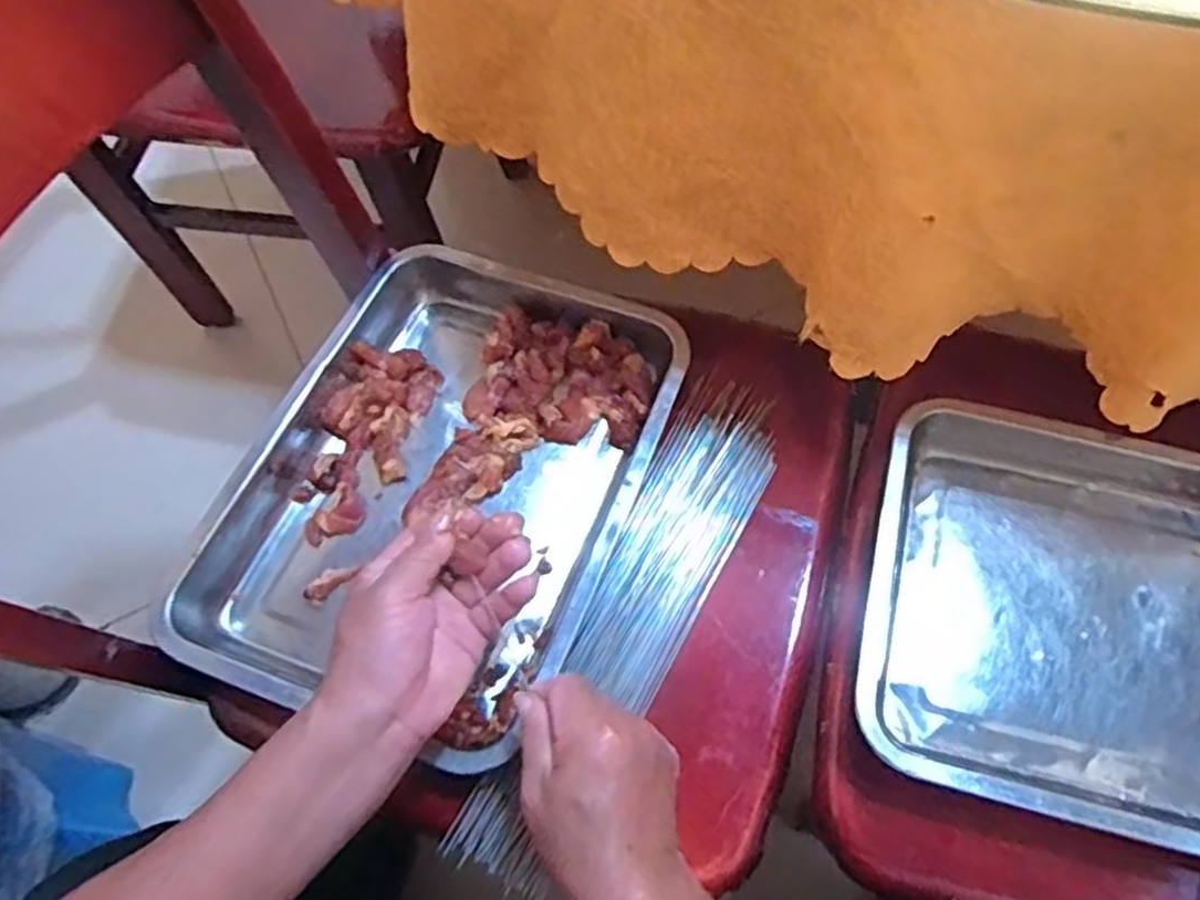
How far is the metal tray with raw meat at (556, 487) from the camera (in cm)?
56.9
